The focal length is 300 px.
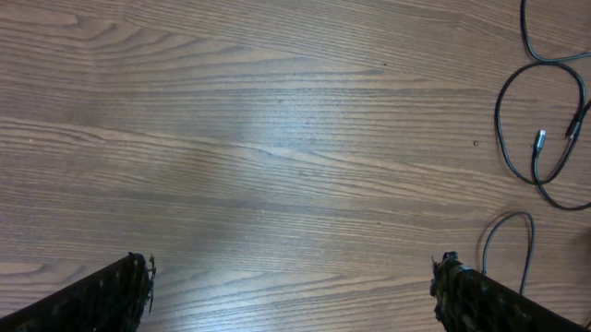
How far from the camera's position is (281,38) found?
38.0 cm

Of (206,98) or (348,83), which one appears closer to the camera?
(206,98)

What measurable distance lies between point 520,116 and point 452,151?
129 millimetres

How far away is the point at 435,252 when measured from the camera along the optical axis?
0.43m

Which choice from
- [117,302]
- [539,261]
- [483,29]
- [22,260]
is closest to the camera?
[117,302]

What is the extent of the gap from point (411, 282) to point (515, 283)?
0.18 meters

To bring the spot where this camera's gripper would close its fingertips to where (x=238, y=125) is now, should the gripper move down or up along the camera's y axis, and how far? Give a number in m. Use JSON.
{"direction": "up", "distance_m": 0.084}

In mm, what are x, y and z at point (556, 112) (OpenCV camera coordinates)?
(406, -85, 464)

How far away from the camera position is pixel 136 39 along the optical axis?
0.35m

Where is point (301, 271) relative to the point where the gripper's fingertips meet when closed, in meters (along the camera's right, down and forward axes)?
(0.007, 0.106, 0.303)

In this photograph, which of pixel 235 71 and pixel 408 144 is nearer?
pixel 235 71

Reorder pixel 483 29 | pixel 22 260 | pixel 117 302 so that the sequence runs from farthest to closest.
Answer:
pixel 483 29 → pixel 22 260 → pixel 117 302

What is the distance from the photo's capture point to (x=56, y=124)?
336 millimetres

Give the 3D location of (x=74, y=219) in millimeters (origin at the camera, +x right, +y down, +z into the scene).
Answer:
(-257, 62, 344)

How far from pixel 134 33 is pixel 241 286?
0.33m

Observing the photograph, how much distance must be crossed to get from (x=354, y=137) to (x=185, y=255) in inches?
10.38

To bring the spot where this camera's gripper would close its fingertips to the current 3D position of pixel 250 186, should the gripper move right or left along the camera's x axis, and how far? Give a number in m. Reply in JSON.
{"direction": "left", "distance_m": 0.057}

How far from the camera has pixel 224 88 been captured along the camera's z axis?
36.9cm

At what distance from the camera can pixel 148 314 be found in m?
0.36

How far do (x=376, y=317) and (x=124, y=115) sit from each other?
0.42 m

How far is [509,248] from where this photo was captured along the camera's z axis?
0.46 metres

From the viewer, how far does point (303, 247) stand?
1.303 feet

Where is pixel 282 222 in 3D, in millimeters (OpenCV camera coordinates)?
(-19, 73, 390)

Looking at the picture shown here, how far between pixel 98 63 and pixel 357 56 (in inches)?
12.46

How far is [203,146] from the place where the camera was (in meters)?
0.37

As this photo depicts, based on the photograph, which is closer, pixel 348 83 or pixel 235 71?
pixel 235 71

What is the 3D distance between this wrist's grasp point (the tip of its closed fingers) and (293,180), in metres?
0.30
